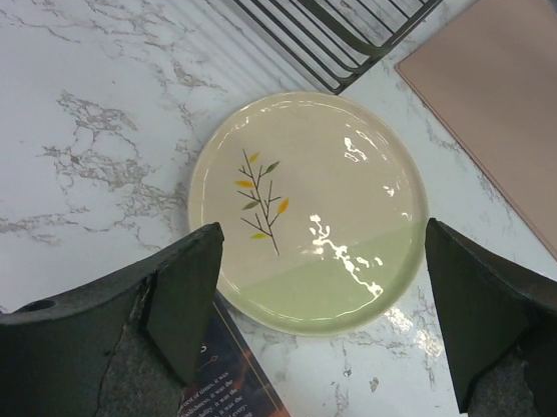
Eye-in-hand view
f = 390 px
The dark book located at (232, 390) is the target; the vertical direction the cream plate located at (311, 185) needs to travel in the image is down.
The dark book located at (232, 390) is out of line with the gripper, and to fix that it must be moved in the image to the right.
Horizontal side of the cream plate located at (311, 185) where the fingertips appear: right
